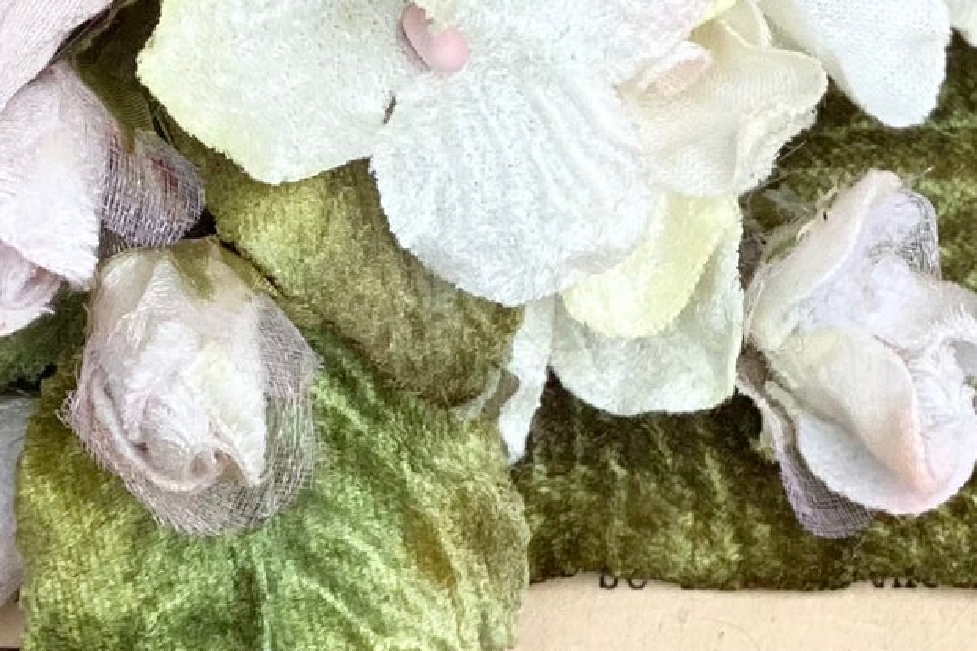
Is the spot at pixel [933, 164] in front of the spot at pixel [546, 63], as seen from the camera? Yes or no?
no
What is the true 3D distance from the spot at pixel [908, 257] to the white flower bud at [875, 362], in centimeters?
about 1.5 cm
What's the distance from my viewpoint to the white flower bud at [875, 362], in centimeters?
about 36.2 cm
